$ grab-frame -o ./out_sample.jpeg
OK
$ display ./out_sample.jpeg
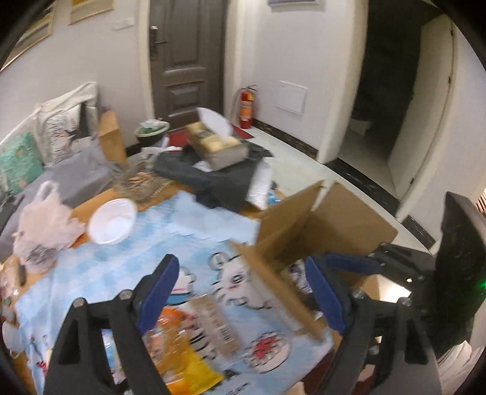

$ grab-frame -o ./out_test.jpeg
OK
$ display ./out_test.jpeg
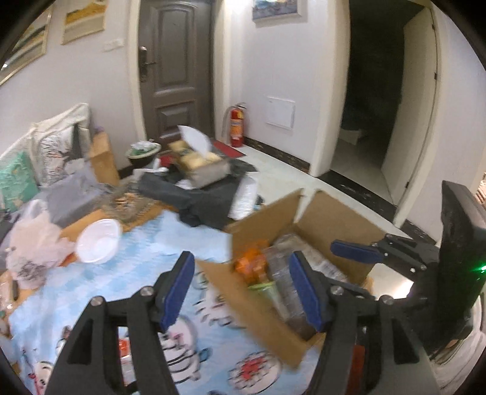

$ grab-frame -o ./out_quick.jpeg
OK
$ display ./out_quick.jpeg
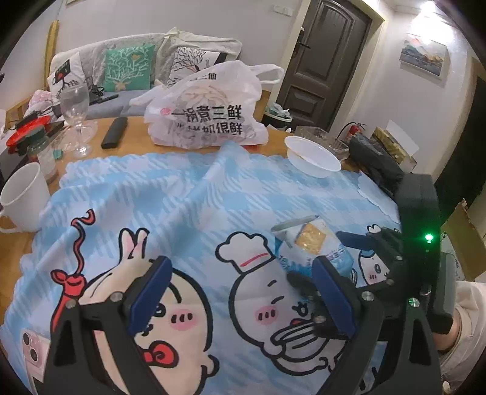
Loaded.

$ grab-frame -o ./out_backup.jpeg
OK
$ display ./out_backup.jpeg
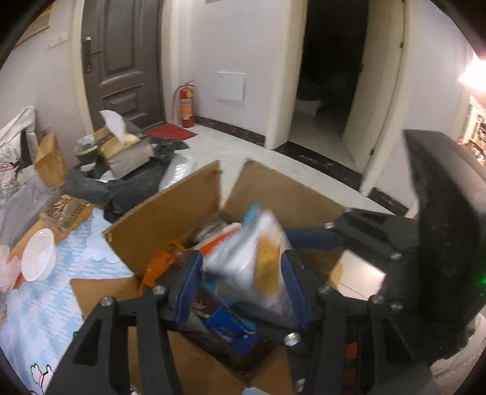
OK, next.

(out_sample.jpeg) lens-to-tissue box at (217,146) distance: 16 in
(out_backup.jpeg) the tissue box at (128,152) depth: 12 in
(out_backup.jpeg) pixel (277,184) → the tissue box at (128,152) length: 11 in
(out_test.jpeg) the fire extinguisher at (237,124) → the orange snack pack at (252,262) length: 74 in
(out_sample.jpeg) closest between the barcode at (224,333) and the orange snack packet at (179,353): The orange snack packet
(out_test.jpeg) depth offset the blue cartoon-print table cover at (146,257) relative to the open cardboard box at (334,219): 4 in
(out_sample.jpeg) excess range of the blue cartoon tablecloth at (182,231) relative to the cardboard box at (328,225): 4 in
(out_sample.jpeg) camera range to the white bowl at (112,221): 16 in
